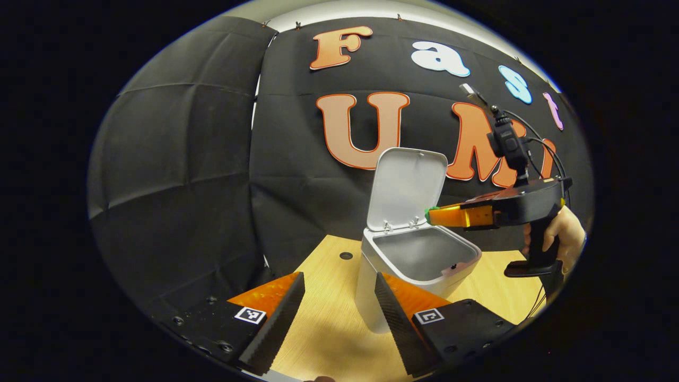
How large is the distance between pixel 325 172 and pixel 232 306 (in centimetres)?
65.4

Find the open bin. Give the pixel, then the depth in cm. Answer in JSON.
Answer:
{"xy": [419, 254], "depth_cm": 48.8}

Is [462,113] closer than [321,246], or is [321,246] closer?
[462,113]

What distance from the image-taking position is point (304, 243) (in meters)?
0.887

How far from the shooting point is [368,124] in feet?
1.839

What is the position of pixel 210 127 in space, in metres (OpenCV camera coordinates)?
(-0.488, -0.291, 0.448)

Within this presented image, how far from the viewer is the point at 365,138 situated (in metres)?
0.586

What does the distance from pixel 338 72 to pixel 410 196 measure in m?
0.593

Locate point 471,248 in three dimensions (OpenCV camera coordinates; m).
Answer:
(0.311, 0.143, 0.296)

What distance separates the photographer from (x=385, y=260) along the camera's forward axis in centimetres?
28.4

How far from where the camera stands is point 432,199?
42.4cm

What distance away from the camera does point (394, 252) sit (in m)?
0.454

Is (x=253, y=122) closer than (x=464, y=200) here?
No

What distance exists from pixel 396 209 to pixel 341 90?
1.714 ft

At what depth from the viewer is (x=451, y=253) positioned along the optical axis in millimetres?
369

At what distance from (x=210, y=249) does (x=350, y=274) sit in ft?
1.970

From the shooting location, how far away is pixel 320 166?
2.244 ft

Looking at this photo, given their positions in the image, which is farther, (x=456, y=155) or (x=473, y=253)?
(x=456, y=155)
